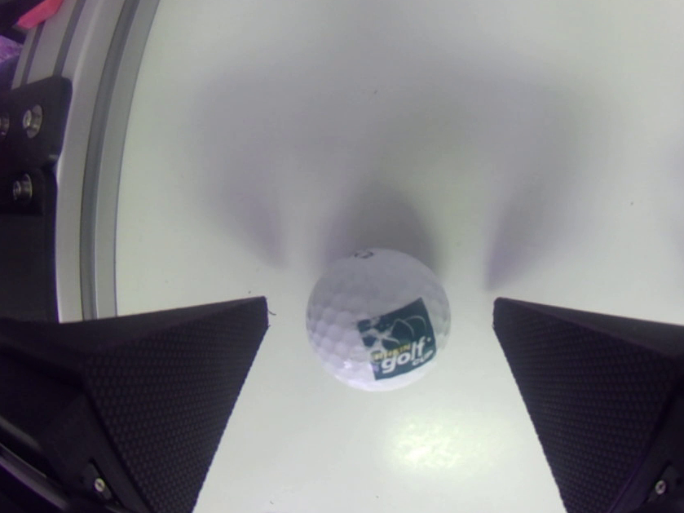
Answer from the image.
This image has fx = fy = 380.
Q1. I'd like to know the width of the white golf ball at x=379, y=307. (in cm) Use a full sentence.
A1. The width across the white golf ball at x=379, y=307 works out to 4 centimeters.

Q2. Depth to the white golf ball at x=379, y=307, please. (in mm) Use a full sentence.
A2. From the viewpoint of this photo, the white golf ball at x=379, y=307 is 91 millimeters away.

